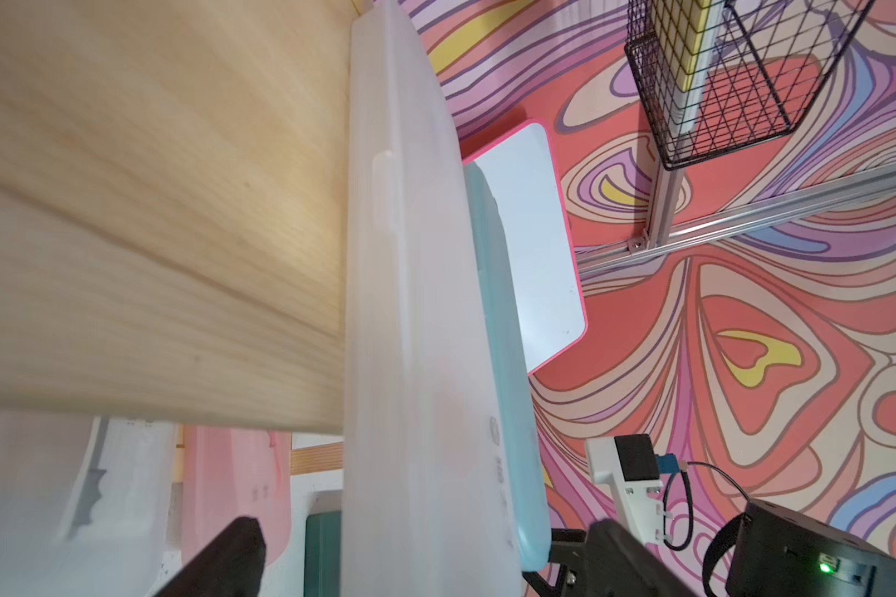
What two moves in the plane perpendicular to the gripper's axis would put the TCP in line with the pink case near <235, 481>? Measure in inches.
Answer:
Go 5.1 inches to the left and 4.3 inches down.
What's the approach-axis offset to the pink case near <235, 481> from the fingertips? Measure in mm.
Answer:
Approximately 116 millimeters.
